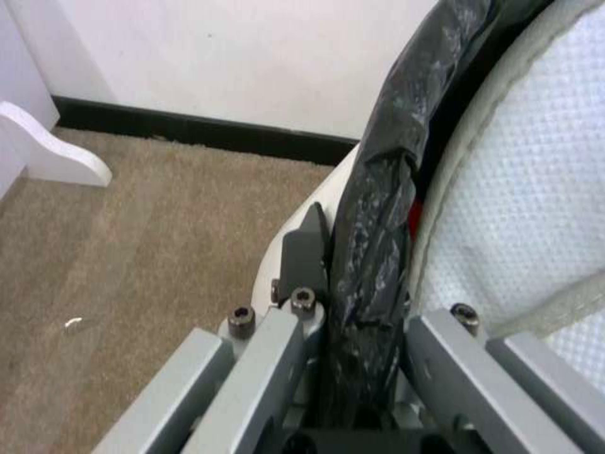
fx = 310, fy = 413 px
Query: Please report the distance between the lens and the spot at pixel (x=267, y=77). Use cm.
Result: 51.3
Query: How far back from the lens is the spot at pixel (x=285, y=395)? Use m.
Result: 0.079
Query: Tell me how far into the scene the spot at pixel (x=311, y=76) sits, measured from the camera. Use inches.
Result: 20.0
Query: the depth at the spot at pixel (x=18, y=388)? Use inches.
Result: 14.2
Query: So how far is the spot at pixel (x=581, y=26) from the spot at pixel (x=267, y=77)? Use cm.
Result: 45.9
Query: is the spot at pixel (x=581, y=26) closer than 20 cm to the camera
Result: Yes
